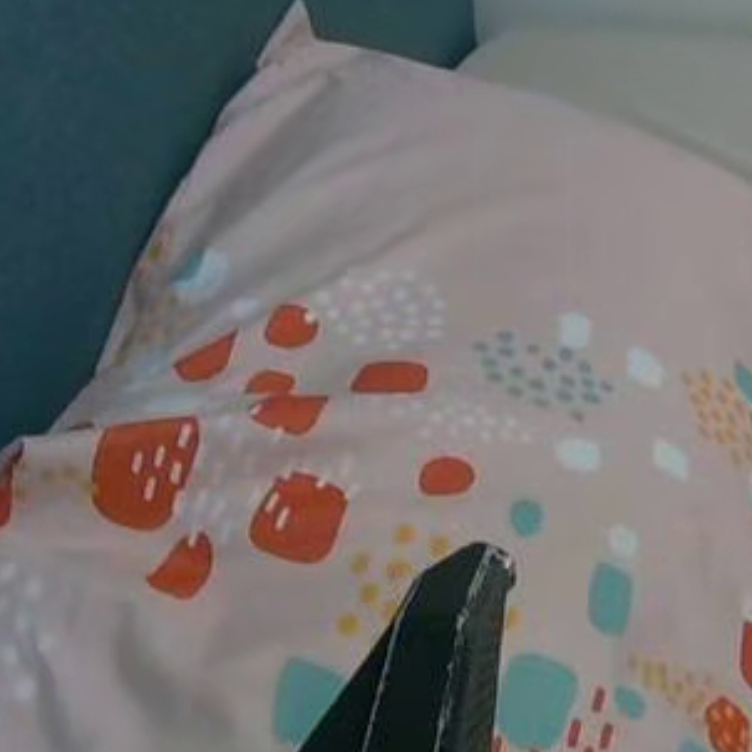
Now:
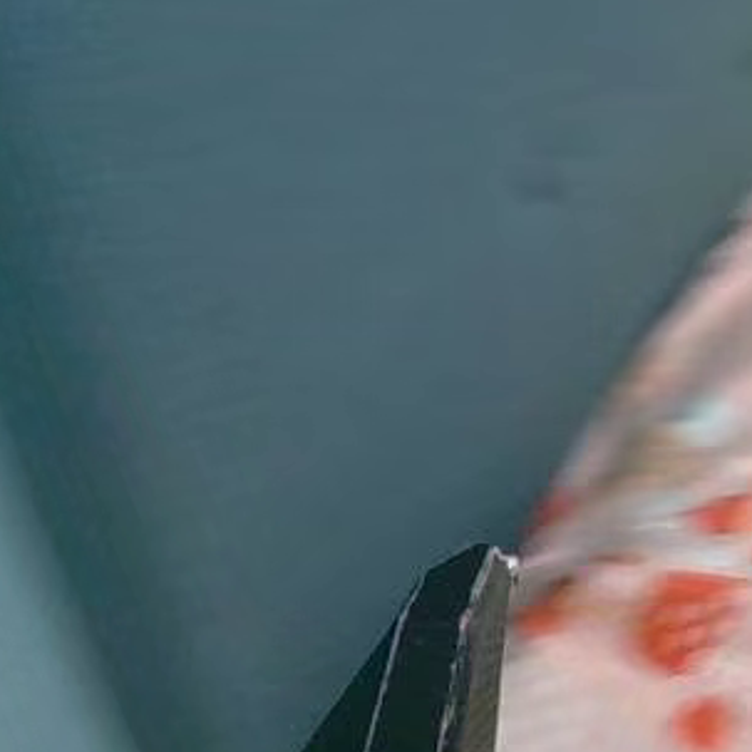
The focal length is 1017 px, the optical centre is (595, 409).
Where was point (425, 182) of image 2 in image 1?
out of view
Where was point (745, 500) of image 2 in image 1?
[232, 338]
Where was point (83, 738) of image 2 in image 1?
out of view
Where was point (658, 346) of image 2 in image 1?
[163, 213]
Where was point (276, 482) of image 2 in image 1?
out of view
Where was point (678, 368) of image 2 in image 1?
[183, 231]
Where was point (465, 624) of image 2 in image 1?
on the gripper
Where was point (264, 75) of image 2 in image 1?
out of view
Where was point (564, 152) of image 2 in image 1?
out of view
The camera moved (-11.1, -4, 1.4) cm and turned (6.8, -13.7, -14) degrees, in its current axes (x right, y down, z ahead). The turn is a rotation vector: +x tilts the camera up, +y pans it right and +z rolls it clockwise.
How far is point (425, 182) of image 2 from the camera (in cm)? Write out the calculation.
In image 1: out of view, so can't triangulate
Depth by eye ≈ 36.5 cm
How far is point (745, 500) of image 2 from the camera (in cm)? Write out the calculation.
In image 1: (232, 338)
Lens distortion: small
Corrected for the turn = (232, 338) rotated by (-6.8, 13.7, 14) degrees = (500, 407)
Shift in x = 500 - 745 = -245 px
Pixels from centre = 500 - 595 = -95 px
Depth = (focal length × move right - pixels from centre × move ahead) / shift = (1017 × (-11.1) - (-95) × 1.4) / (-245) = (-11288.7 - (-133)) / (-245) = -11155.7 / (-245) = 45.5 cm
